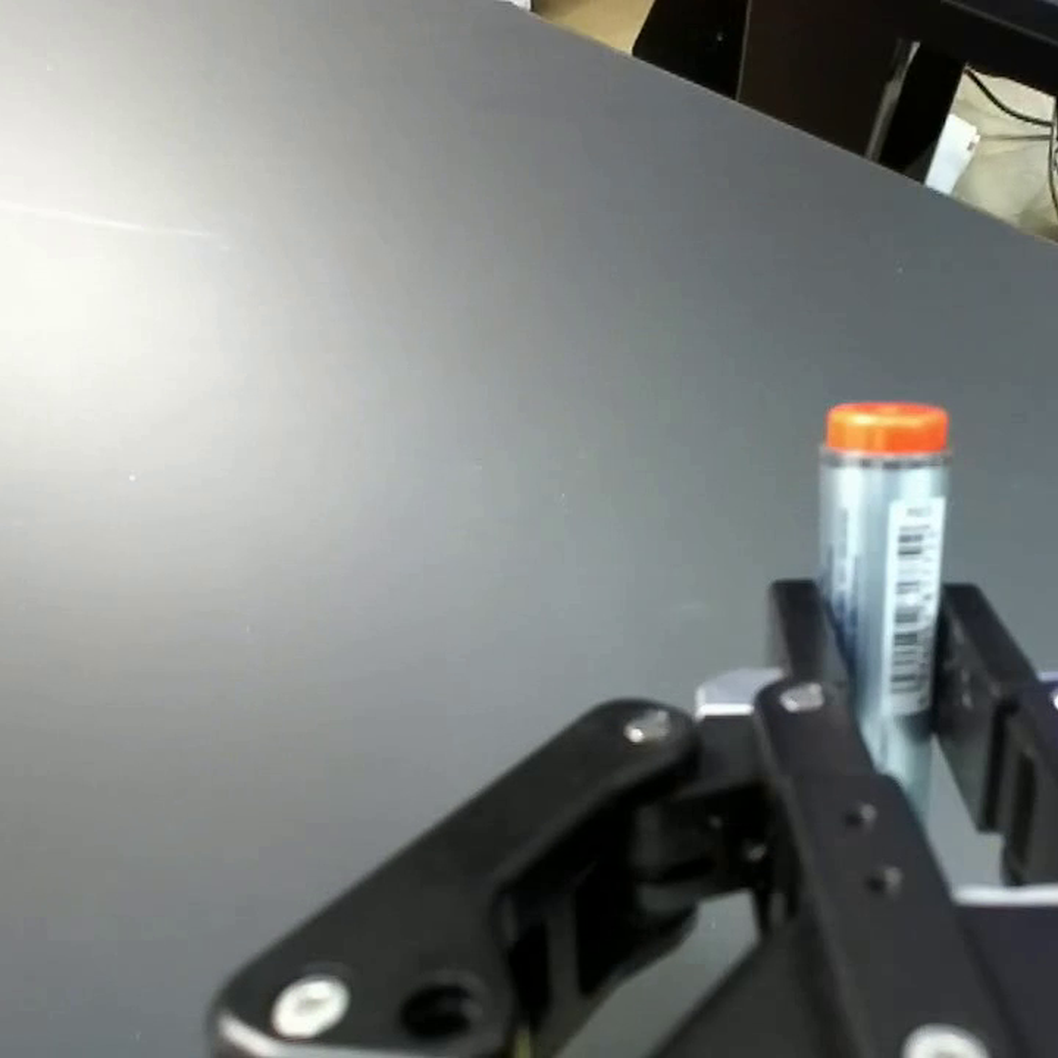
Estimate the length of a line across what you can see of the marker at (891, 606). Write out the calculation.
Real size ≈ 1.6 cm
Edge pixels: (826, 602), (937, 610)
Apparent size = √((937 − 826)² + (610 − 602)²) = 111 px
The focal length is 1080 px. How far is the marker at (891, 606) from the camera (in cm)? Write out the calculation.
Depth = focal length × real size ÷ apparent size = 1080 × 1.6 ÷ 111 = 15.6 cm
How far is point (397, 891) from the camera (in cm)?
9.4
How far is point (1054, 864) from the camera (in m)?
0.118
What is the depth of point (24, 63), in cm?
39.3
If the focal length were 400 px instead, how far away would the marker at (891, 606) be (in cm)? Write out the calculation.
Depth = focal length × real size ÷ apparent size = 400 × 1.6 ÷ 111 = 5.8 cm
